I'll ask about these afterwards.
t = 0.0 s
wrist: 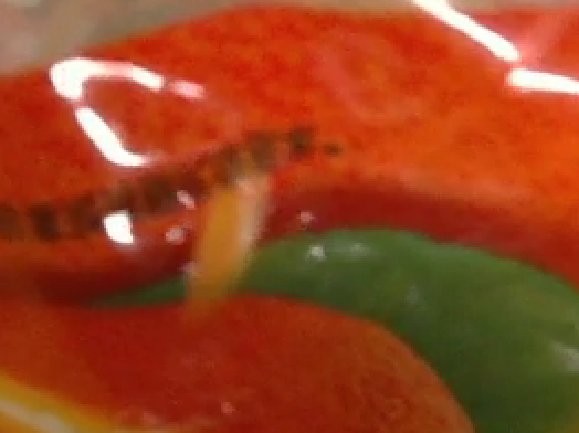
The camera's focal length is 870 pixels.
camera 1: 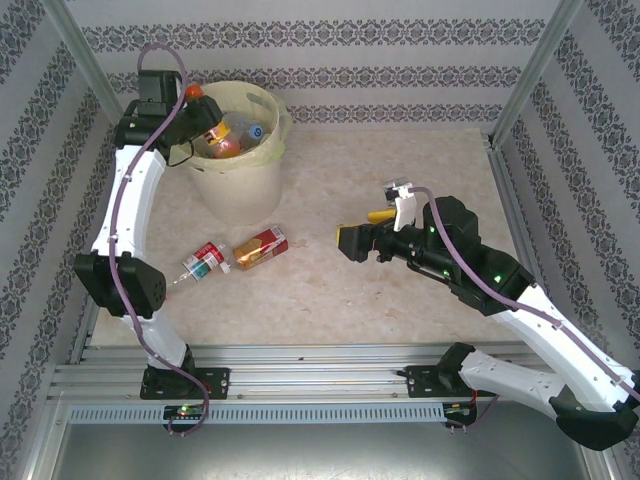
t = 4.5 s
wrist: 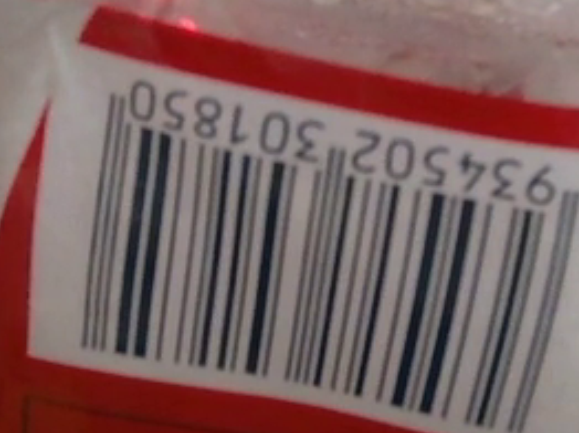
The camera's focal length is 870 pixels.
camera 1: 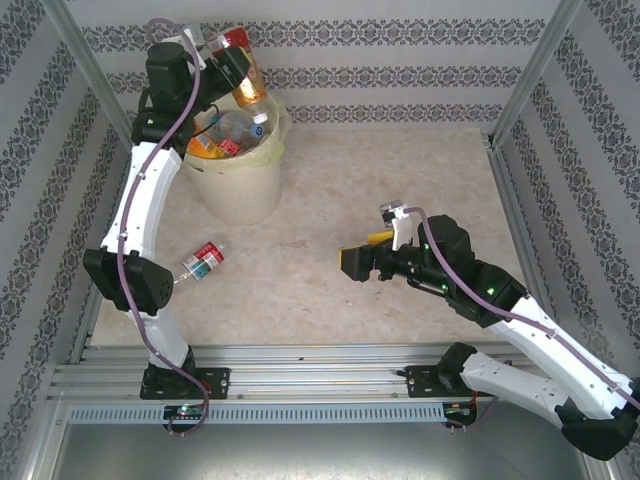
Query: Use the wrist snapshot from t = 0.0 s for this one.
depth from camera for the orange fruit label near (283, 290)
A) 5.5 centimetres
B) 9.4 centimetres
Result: A
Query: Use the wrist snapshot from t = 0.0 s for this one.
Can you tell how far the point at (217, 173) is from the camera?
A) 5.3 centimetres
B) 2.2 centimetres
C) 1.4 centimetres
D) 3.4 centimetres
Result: A
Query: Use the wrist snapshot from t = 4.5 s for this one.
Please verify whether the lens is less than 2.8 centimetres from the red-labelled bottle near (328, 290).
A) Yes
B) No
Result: B
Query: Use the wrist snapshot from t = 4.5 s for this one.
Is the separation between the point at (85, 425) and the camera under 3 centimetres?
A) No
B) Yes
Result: A
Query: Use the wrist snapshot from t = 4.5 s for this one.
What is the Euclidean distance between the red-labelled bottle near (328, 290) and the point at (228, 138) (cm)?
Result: 1.2 centimetres.
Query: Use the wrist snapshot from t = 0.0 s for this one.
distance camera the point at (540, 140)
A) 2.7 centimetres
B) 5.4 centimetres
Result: B
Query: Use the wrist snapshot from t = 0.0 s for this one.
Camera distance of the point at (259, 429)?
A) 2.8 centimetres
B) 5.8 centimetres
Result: B
